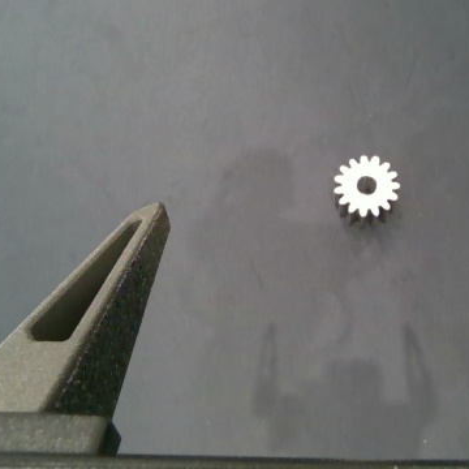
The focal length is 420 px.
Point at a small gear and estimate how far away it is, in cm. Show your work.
Location: (366, 186)
Edges: (334, 196), (398, 184)
Span in the image = √((398 - 334)² + (196 - 184)²) = 65 px
Physical span ≈ 5.1 cm
Depth = focal length · physical span / span in the image = 420 · 5.1 / 65 = 33.0 cm
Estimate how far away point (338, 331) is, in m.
0.330
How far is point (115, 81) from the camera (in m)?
0.406
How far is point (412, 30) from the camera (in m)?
0.399
